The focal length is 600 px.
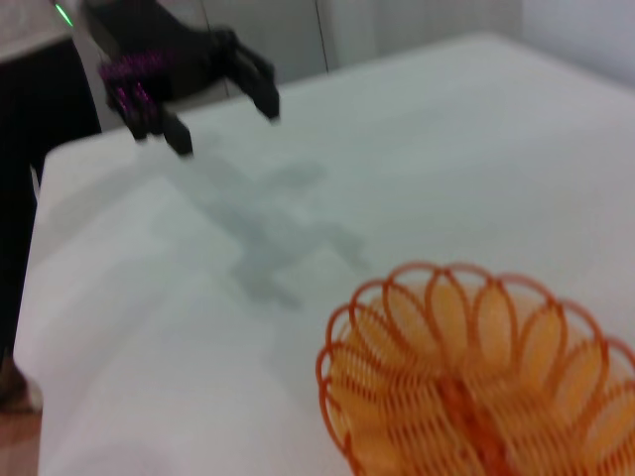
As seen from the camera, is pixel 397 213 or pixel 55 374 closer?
pixel 55 374

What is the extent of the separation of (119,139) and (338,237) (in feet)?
1.152

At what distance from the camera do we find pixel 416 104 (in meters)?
0.651

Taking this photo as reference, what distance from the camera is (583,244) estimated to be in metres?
0.423

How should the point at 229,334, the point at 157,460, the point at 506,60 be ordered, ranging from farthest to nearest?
the point at 506,60
the point at 229,334
the point at 157,460

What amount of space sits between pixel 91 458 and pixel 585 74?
59.1 centimetres

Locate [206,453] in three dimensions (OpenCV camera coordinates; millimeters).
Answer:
(-62, 114, 322)

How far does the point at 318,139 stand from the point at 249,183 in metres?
0.098

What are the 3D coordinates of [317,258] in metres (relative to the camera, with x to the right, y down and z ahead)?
(-0.005, 0.014, 0.453)

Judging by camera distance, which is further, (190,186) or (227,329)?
(190,186)

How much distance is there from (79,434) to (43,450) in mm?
20

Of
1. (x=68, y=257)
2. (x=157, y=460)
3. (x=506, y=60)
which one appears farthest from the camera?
(x=506, y=60)

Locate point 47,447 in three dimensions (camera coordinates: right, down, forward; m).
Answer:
(-0.155, 0.117, 0.340)

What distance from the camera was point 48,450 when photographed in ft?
1.108

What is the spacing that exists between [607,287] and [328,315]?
0.178m

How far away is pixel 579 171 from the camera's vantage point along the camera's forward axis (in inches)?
19.64

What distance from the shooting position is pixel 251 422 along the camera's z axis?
336 mm

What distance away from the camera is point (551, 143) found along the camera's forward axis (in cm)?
54.2

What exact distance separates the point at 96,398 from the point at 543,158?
399 mm

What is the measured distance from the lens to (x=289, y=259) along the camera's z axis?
1.502ft

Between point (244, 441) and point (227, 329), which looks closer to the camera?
point (244, 441)

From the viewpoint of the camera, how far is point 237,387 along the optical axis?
1.188 ft

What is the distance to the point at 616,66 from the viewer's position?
0.652 m
